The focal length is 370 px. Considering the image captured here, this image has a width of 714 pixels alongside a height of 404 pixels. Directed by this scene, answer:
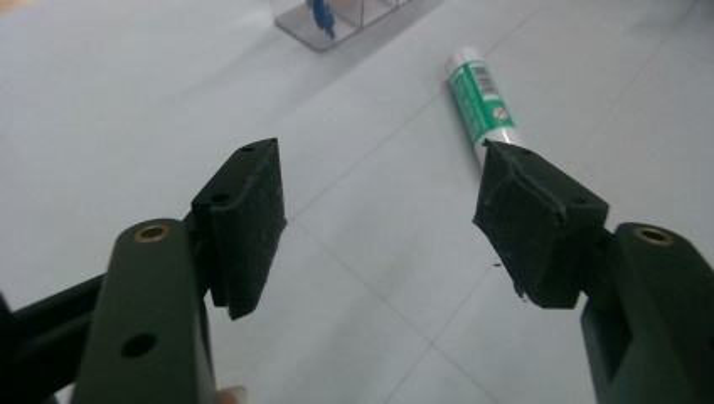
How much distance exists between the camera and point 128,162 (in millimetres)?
211

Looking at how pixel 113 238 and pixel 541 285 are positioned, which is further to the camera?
pixel 113 238

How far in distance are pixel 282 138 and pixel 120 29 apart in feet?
0.565

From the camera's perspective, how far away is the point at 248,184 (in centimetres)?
8.6

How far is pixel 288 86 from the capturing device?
247mm

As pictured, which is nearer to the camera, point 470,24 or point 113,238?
point 113,238

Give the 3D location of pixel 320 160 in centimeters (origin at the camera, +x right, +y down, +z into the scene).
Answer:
(-2.1, -2.4, 21.5)

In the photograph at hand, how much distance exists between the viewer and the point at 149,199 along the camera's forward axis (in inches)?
7.82

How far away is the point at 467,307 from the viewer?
0.172 meters

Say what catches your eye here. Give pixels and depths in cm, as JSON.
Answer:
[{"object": "glue stick", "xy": [482, 101], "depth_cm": 21.0}]

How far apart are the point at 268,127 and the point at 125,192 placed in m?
0.088

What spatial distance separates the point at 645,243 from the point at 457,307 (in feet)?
0.358

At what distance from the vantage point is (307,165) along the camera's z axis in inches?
8.37

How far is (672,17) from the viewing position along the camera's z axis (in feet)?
0.989

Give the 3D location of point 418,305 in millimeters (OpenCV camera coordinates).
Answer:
(29, 49, 172)

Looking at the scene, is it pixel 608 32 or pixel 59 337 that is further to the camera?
pixel 608 32

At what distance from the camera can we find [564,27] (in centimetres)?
29.1

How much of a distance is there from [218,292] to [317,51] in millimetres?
224
